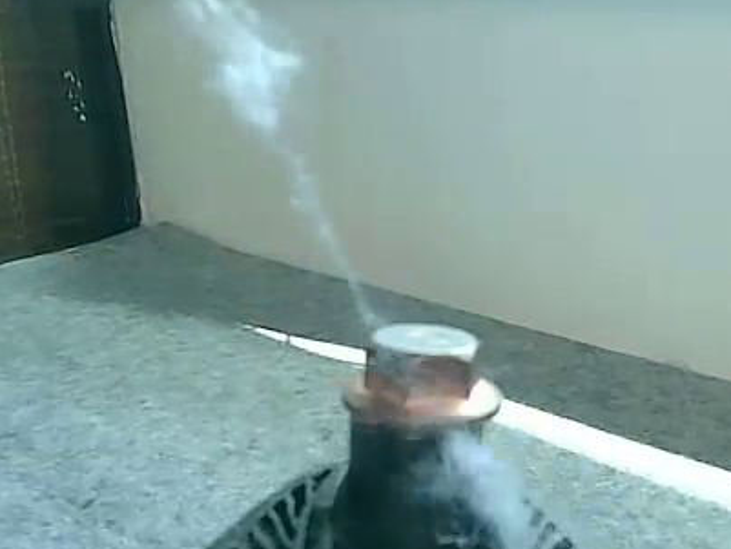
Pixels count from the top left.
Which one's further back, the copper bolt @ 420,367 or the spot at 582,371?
The spot at 582,371
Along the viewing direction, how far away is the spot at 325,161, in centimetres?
About 65.3 centimetres
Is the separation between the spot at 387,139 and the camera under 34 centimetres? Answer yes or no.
No
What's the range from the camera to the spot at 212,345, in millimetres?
About 552 millimetres
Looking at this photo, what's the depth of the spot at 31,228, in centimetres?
About 77.5 centimetres
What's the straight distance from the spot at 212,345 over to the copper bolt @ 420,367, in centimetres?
About 46.5 centimetres
